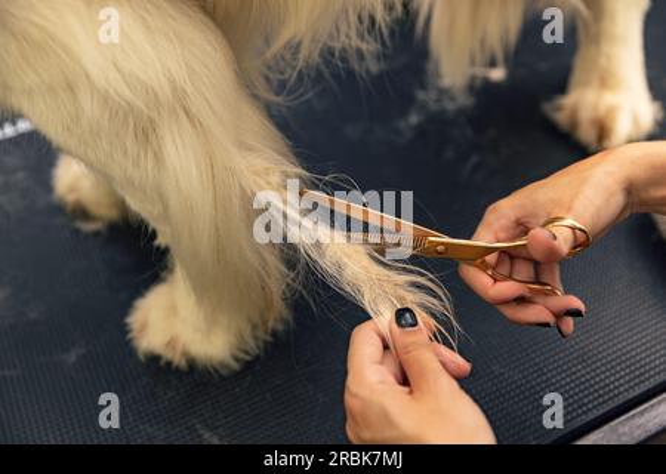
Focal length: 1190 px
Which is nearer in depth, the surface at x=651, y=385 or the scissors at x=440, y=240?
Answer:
scissors at x=440, y=240
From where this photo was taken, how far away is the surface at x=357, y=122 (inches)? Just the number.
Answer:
40
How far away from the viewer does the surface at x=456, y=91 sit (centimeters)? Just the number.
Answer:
102
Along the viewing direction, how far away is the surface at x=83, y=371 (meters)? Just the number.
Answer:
0.84
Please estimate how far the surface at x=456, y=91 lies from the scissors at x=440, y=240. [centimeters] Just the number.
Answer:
35
